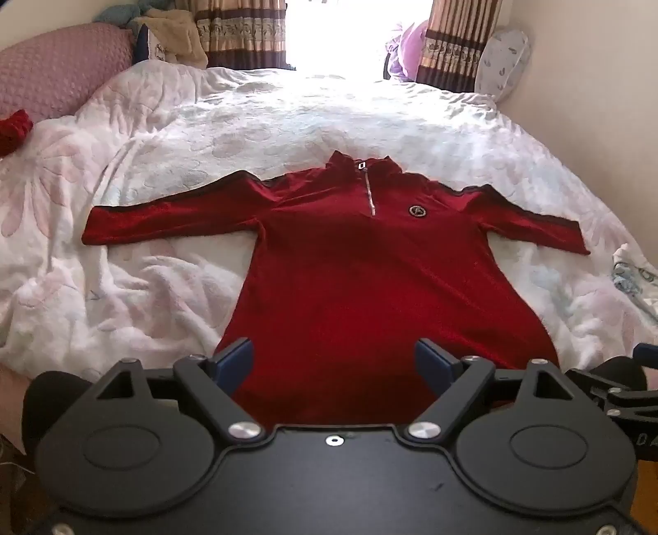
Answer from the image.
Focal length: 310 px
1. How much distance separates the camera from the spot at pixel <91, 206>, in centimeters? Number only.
45.5
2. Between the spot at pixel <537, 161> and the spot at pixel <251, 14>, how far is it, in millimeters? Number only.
1769
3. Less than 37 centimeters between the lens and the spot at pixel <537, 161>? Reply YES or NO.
NO
